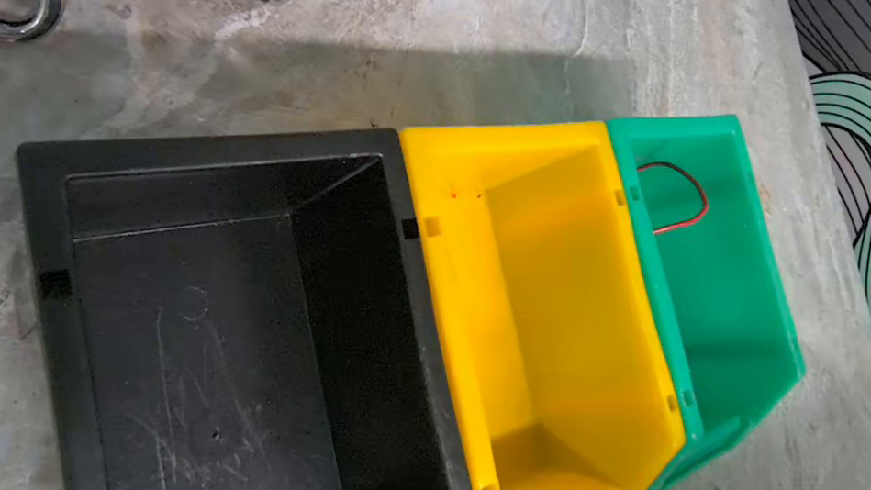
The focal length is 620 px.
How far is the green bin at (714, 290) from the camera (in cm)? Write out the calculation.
Real span ≈ 18.3 cm
Opposite edges: (698, 117), (717, 456)
Apparent span = √((717 - 698)² + (456 - 117)²) = 340 px
Distance from the camera = focal length · real span / apparent span = 620 · 18.3 / 340 = 33.4 cm
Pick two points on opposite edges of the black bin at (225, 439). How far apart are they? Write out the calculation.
Real span ≈ 11.7 cm
Opposite edges: (62, 462), (451, 408)
Apparent span = √((451 - 62)² + (462 - 408)²) = 393 px
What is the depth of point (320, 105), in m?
0.30
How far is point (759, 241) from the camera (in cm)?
34.4
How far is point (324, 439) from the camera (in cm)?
26.4
